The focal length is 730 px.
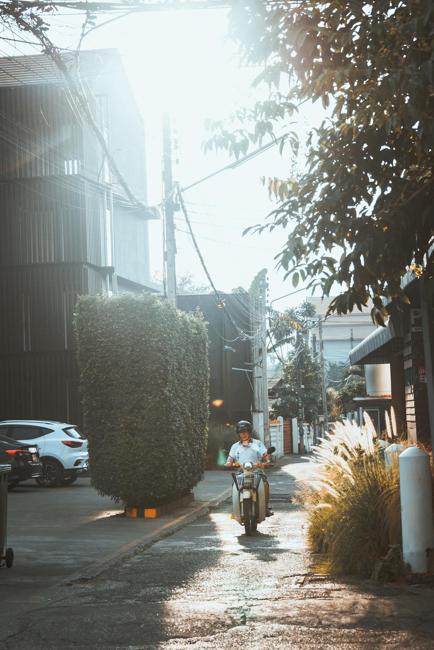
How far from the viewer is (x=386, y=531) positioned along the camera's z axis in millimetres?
7246

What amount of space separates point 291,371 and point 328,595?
4574cm

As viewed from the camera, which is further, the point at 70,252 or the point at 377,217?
the point at 70,252

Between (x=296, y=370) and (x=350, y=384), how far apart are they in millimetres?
3984

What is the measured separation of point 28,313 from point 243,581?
1975cm

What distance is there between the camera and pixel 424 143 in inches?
210

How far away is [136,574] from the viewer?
7.72 m

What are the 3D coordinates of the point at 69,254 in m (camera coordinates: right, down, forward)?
(-5.14, -2.45, 25.41)

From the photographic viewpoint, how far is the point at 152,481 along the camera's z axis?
41.7 feet

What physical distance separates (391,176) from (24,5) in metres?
4.35

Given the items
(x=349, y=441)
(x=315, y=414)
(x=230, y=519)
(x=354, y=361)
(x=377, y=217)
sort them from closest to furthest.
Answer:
(x=377, y=217) → (x=349, y=441) → (x=230, y=519) → (x=354, y=361) → (x=315, y=414)

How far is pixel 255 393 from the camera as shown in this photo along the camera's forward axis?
31500 millimetres

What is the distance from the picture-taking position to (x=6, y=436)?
2009 cm

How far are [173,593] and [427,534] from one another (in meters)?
2.43

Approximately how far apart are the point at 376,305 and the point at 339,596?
2606mm

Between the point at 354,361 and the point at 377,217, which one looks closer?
the point at 377,217

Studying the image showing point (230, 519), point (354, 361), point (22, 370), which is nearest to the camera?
point (230, 519)

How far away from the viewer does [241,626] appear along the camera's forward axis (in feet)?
18.0

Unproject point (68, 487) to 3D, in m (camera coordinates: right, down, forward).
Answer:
(-4.09, 4.48, 20.02)

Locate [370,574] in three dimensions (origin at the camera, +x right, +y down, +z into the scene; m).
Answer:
(1.49, 2.43, 7.08)

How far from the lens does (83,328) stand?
13141mm

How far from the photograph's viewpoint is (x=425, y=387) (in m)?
13.3

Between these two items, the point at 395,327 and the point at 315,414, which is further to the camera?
the point at 315,414
